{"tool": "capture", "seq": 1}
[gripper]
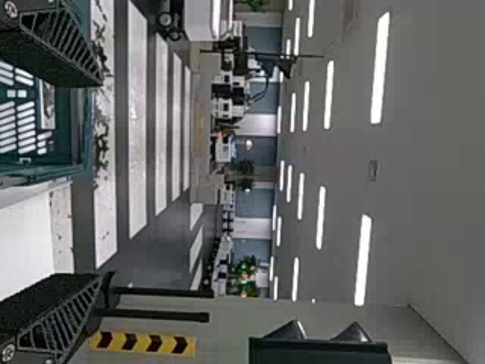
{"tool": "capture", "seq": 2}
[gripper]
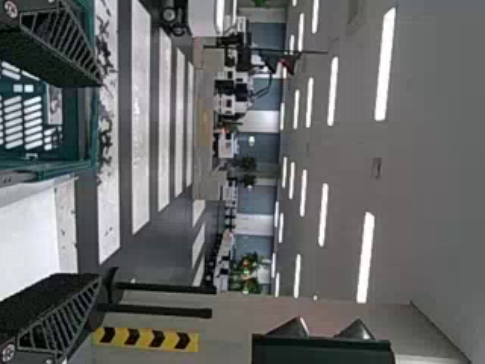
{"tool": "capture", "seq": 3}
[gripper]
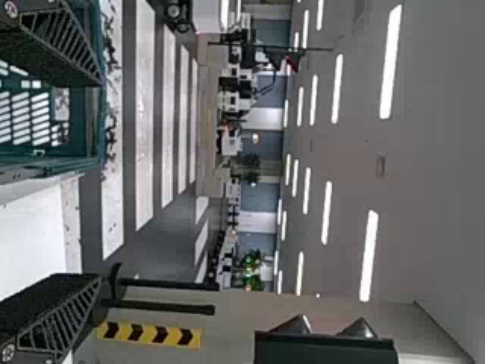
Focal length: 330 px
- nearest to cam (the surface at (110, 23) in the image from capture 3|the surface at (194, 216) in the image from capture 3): the surface at (110, 23) in the image from capture 3
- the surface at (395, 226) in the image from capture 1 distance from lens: 3.5 m
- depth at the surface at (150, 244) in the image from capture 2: 3.9 m
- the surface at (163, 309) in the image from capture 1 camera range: 3.0 m
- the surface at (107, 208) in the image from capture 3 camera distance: 2.5 m
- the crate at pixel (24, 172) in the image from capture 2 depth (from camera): 0.3 m
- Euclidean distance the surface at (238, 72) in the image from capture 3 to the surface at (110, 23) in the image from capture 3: 6.9 m
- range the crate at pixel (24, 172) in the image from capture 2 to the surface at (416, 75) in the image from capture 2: 3.7 m
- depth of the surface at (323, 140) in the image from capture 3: 7.2 m
